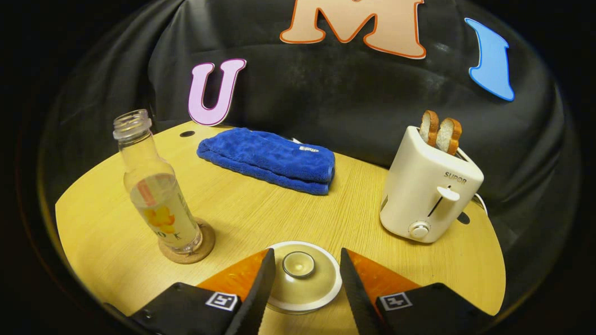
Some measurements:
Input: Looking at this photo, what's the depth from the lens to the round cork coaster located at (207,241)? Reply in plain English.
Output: I'd estimate 20.9 centimeters.
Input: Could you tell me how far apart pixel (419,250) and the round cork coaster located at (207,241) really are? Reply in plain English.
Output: Roughly 32.8 centimeters.
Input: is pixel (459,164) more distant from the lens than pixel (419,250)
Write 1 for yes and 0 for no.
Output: 0
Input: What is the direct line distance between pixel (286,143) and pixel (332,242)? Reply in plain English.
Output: Around 32.6 centimeters, point to point.
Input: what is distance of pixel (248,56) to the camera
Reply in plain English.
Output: About 45.0 centimeters from the camera.
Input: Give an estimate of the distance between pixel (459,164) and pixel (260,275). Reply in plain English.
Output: Just about 26.2 centimeters.
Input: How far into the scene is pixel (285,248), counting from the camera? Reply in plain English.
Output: Maybe 16.2 centimeters.
